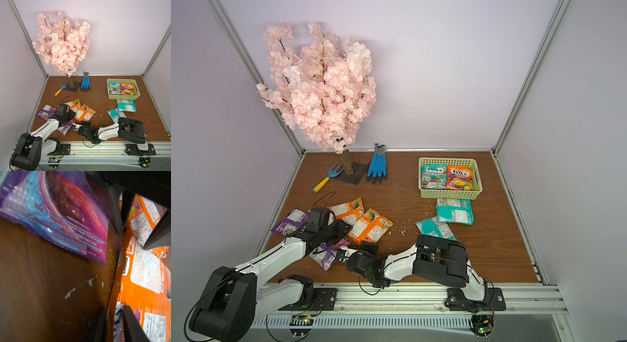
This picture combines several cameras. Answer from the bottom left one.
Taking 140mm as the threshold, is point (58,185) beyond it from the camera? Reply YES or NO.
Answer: NO
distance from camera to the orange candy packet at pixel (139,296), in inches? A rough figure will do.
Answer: 4in
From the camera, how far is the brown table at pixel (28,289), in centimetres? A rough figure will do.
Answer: 8cm
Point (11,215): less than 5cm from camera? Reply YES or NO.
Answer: NO
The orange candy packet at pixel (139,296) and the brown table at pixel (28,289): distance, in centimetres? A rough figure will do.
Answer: 11cm
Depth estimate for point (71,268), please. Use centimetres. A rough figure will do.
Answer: 10cm
